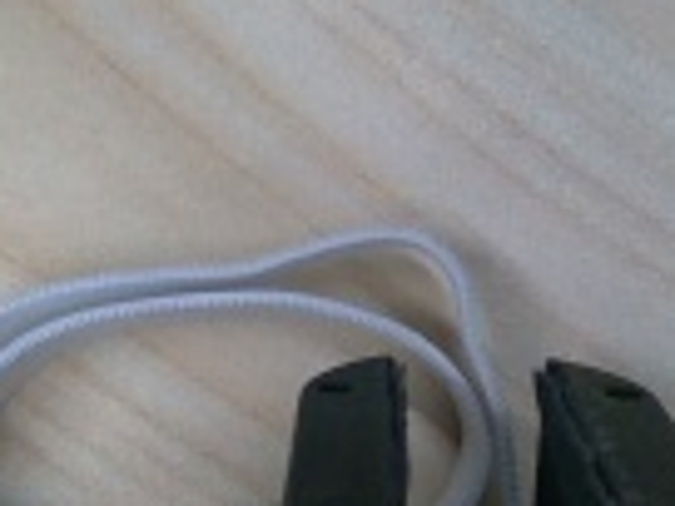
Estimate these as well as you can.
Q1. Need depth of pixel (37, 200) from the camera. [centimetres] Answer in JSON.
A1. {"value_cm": 11.9}

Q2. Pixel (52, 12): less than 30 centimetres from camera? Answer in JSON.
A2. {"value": true}

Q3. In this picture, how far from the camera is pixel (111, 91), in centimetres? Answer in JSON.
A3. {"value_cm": 12.1}

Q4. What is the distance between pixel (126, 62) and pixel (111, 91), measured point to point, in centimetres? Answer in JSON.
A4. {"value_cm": 0.4}

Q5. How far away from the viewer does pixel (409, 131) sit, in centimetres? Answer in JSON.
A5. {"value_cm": 12.1}

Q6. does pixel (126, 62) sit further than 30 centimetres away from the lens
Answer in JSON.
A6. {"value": false}

